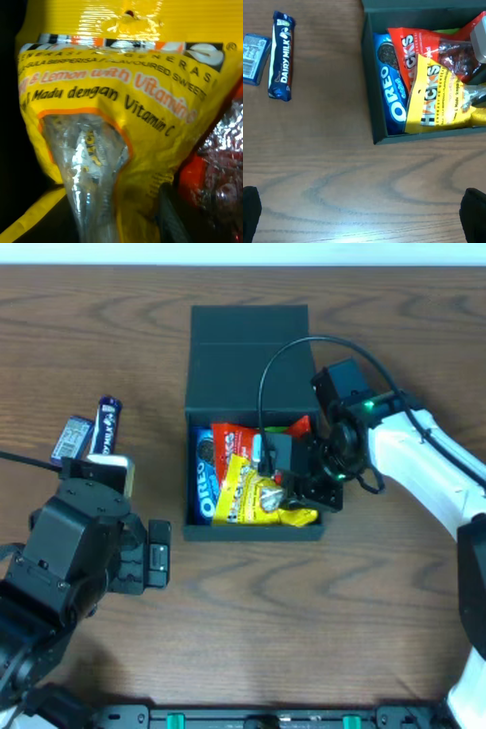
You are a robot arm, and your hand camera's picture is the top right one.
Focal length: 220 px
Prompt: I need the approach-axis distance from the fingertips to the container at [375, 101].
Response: Something like 22.1 centimetres.

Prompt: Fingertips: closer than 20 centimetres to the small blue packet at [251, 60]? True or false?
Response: false

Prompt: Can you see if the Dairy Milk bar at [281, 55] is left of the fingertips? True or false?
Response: true

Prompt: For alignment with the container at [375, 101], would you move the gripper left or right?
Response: From what I can see, right.

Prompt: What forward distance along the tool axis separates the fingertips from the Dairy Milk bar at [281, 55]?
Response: Roughly 27.8 centimetres.

